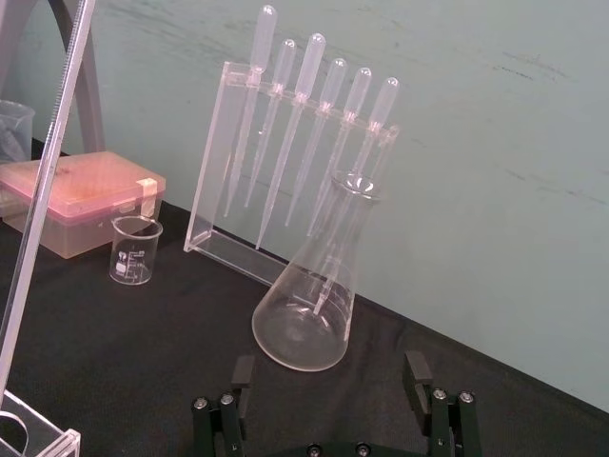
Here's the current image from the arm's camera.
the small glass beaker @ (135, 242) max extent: 6.0 centimeters
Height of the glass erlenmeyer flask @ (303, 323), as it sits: 14.7 centimeters
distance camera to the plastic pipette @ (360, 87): 30.7 centimeters
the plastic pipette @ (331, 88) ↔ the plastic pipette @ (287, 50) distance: 4.8 centimeters
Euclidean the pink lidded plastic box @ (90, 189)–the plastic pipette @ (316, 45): 23.2 centimeters
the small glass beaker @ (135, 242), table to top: 4.7 centimeters
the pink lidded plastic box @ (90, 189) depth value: 33.0 centimeters
